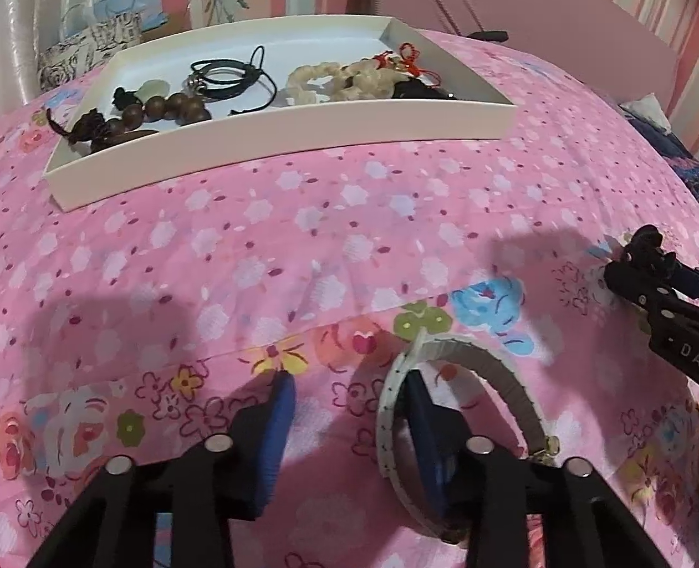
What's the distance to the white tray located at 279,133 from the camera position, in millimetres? 184
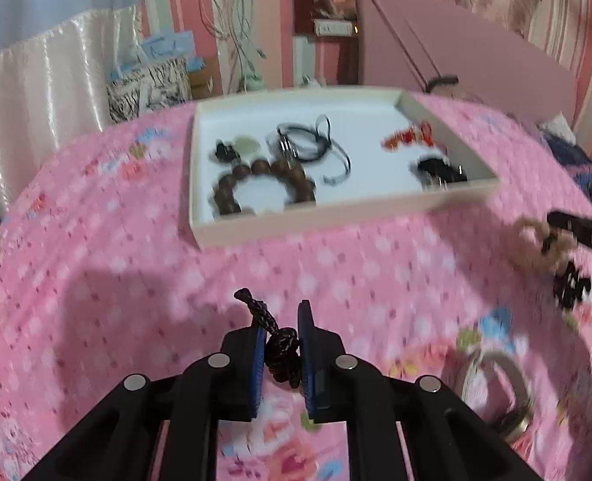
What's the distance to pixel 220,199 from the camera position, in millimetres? 235
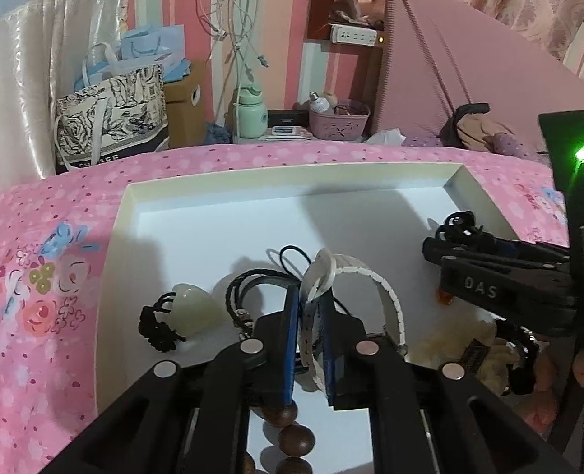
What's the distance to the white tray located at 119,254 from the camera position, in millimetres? 169
